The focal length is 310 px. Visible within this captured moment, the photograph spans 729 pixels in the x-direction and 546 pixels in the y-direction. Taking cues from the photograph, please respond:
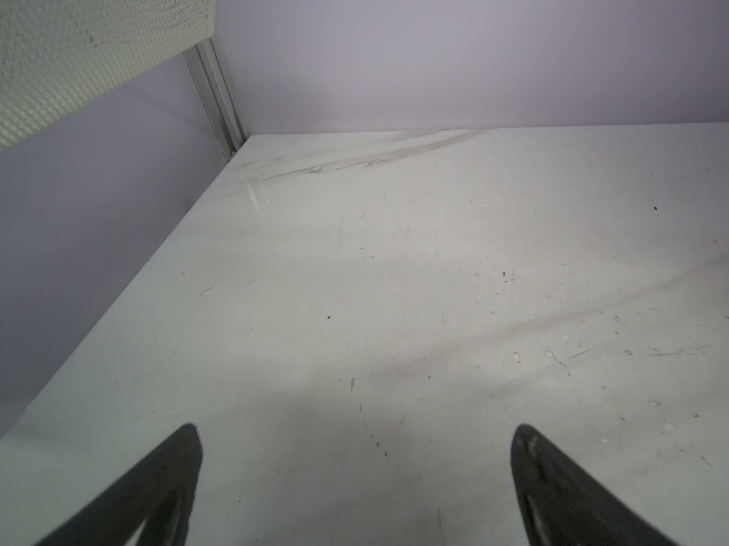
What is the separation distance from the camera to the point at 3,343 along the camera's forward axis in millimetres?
205

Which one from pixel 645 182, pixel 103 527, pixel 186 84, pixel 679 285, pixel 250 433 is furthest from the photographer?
pixel 186 84

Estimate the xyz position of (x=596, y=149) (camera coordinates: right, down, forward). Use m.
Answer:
(0.235, -0.118, 0.316)

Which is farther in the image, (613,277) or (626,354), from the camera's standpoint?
(613,277)

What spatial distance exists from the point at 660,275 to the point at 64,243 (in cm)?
43.8

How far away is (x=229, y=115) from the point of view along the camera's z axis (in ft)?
1.38

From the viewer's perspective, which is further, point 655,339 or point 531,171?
point 531,171

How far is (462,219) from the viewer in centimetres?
26.4

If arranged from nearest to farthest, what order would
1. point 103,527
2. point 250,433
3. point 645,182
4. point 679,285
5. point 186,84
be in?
point 103,527 < point 250,433 < point 679,285 < point 645,182 < point 186,84

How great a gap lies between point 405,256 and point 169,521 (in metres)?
0.20

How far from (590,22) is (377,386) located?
0.40 meters

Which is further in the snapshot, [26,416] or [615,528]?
[26,416]

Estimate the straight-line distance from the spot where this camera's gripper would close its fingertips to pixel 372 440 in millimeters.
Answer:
73

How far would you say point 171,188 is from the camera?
1.134 ft

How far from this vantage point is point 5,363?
20.6cm

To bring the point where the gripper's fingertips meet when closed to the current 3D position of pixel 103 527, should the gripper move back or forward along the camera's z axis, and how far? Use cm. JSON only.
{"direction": "back", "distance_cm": 3.5}

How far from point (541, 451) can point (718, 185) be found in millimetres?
324

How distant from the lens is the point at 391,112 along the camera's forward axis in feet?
1.33

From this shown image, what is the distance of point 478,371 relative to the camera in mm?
178

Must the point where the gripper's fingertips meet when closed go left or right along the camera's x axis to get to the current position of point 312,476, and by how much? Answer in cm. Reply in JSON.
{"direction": "left", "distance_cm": 2.3}

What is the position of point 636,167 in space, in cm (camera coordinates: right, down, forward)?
(25.1, -9.1, 28.8)

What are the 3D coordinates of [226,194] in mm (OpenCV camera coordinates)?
(-150, -79, 329)

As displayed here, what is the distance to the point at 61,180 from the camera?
0.24 metres

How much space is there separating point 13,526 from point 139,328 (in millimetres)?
108

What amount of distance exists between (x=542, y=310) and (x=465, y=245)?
70 millimetres

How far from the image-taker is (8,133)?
11.1cm

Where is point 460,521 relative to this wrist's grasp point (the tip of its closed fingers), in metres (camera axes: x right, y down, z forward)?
(0.044, 0.052, 0.042)
